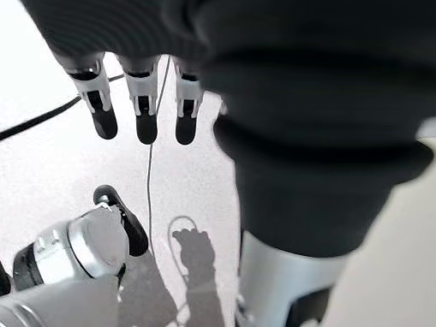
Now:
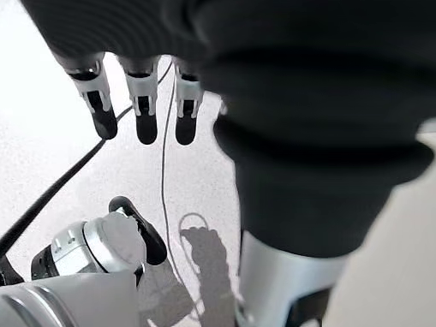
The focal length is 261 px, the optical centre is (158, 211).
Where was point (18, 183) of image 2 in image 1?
[2, 165]
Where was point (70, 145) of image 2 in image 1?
[59, 130]
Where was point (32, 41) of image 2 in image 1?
[26, 21]
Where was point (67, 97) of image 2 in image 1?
[58, 80]
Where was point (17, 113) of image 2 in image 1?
[6, 93]
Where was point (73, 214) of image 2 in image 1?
[57, 201]
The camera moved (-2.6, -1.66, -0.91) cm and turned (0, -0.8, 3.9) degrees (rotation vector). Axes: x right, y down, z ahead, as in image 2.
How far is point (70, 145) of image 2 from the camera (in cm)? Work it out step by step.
Same point in image 1: (59, 130)
Lens distortion: small
Corrected for the turn = (59, 130) rotated by (0, 0.8, -3.9) degrees = (58, 137)
Disparity in x = 58 - 70 = -12 px
Pixels from centre = 58 - 158 = -100 px
Depth = (focal length * move right - pixels from centre * move ahead) / disparity = (261 * (-2.6) - (-100) * (-0.91)) / (-12) = (-678.6 - 91) / (-12) = -769.6 / (-12) = 64.1 cm
